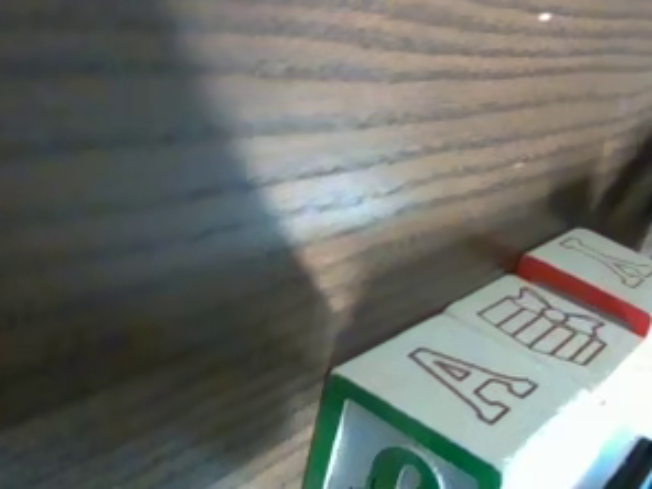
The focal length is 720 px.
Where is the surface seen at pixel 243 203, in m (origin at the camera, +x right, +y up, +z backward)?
(-0.008, 0.004, -0.076)

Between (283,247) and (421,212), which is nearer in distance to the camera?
(283,247)

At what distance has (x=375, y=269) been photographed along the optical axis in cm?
10.2

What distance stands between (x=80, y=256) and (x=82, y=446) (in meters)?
0.02

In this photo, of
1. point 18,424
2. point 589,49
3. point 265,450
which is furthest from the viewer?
point 589,49

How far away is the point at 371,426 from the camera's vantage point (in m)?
0.10

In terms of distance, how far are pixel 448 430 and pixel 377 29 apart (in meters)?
0.05

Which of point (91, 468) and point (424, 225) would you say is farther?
point (424, 225)

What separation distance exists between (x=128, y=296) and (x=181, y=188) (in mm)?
11

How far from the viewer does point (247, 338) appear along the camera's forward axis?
0.280 feet

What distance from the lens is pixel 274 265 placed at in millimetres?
84

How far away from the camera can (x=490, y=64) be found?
0.341 ft

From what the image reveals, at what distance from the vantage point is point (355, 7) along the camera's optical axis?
0.08 m

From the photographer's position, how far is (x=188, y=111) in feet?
0.21

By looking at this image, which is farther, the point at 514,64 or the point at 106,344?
the point at 514,64

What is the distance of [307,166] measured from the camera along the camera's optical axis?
0.08m

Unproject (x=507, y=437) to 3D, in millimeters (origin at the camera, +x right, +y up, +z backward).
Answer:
(25, -27, -97)

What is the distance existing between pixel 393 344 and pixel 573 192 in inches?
2.71

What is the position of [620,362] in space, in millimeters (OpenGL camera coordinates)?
(51, -20, -119)

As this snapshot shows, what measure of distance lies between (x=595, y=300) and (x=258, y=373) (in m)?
0.08

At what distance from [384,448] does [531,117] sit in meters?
0.06

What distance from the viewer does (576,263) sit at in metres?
0.14

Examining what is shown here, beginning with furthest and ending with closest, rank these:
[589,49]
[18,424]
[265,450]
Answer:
[589,49], [265,450], [18,424]
